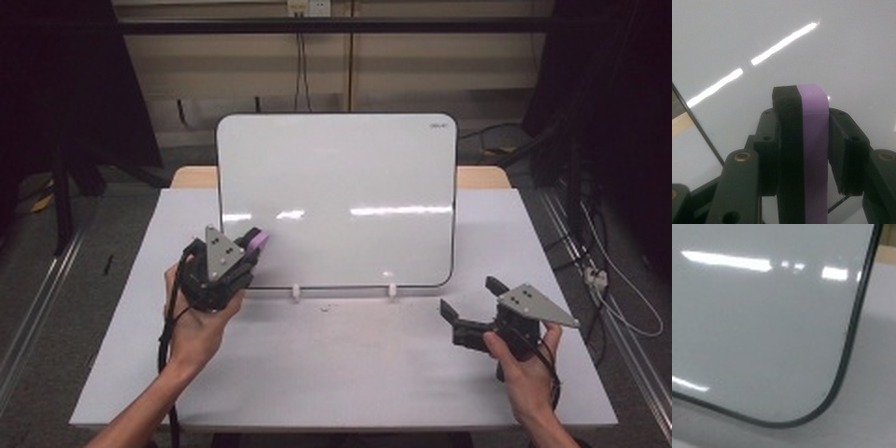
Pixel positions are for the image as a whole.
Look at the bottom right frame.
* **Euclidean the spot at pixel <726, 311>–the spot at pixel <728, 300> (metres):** 0.006
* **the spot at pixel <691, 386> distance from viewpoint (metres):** 0.192
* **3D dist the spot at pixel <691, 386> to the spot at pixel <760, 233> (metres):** 0.082
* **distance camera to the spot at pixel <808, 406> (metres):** 0.180
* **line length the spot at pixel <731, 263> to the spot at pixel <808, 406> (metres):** 0.079
